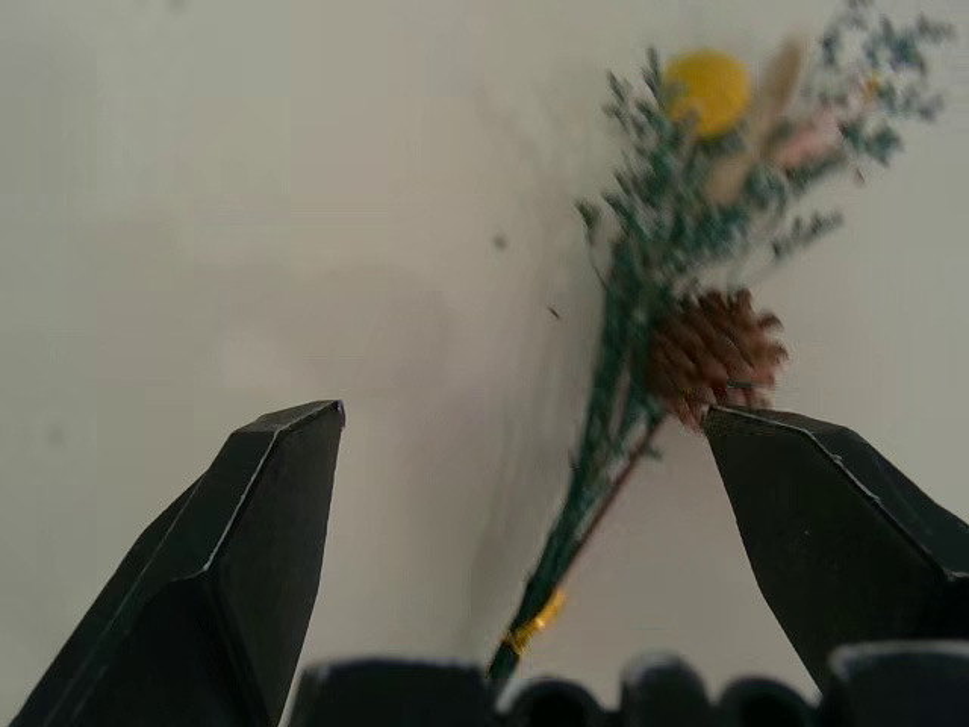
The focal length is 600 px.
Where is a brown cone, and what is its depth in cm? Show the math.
Position in the image: (712, 344)
Opposite edges: (647, 381), (770, 338)
Apparent span = sqrt((770 - 647)^2 + (381 - 338)^2) = 130 px
True span ≈ 4.0 cm
Depth = focal length * true span / apparent span = 600 * 4.0 / 130 = 18.5 cm
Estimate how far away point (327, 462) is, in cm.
9.8
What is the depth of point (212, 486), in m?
0.068
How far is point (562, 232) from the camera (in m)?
0.210
